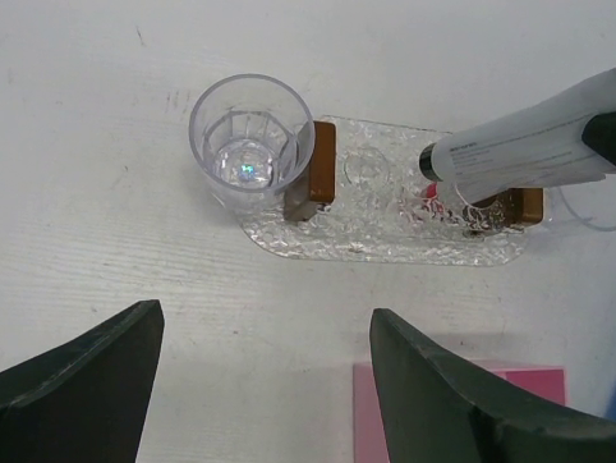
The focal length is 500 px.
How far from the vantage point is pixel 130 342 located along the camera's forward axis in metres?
0.118

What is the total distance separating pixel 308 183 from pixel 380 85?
0.561ft

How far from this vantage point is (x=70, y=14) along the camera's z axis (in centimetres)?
41.1

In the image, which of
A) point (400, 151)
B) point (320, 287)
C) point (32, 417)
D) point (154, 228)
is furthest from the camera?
point (400, 151)

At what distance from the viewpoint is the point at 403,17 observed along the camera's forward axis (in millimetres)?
496

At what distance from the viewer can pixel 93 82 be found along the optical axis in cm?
40.6

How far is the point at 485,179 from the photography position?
1.022 ft

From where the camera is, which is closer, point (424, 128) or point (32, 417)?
point (32, 417)

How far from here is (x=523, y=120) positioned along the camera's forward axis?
0.265 metres

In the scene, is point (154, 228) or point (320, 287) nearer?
point (154, 228)

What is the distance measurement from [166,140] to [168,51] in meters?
0.078

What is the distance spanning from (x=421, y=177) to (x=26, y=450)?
0.429 metres

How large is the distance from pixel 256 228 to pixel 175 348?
0.383 feet

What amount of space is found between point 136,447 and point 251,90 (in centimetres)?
28.1

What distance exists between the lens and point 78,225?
1.256 feet

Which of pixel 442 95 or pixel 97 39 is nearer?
pixel 97 39

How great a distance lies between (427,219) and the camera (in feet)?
1.501

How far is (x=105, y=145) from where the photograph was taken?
15.72 inches

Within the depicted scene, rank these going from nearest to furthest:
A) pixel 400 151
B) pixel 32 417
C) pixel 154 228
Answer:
pixel 32 417 < pixel 154 228 < pixel 400 151

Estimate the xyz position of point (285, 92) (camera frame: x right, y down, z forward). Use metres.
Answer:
(-0.016, -0.095, 0.349)

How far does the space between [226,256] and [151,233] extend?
63mm

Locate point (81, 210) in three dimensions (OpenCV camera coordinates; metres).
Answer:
(-0.178, -0.017, 0.385)

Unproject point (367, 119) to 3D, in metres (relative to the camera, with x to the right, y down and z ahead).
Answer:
(0.053, -0.101, 0.466)
